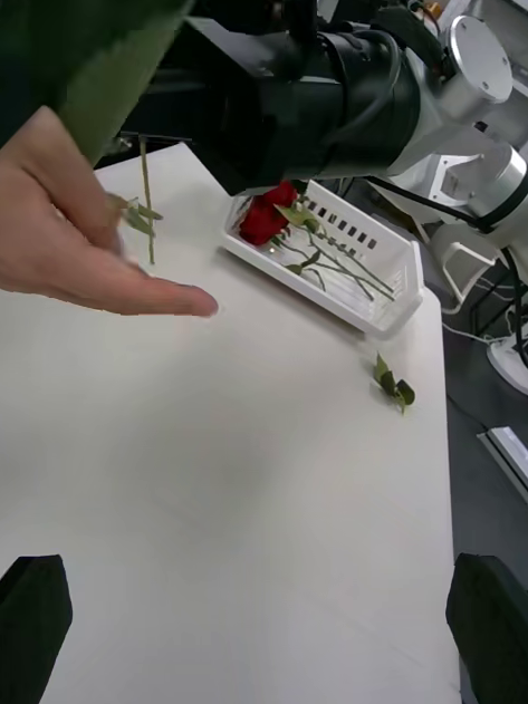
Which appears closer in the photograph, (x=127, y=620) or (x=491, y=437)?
(x=127, y=620)

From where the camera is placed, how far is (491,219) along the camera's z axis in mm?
356

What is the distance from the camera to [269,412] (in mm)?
545

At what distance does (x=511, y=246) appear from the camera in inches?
14.78

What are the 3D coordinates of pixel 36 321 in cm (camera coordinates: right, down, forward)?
(-24.8, -3.3, 47.3)

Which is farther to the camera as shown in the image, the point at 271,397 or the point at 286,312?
the point at 286,312

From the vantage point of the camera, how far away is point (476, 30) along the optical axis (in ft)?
0.984

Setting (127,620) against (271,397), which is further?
(271,397)

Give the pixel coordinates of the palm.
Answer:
(86, 240)

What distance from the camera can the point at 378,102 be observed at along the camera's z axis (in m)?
0.265

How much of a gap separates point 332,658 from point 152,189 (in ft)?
2.474

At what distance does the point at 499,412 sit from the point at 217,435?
2.513 metres

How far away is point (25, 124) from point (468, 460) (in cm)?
226.5

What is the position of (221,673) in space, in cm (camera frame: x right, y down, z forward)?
(-3.2, 24.5, 32.9)

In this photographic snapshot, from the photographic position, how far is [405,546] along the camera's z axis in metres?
0.499

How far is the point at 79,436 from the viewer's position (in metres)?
0.406

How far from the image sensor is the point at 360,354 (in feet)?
2.431

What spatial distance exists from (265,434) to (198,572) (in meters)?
0.180
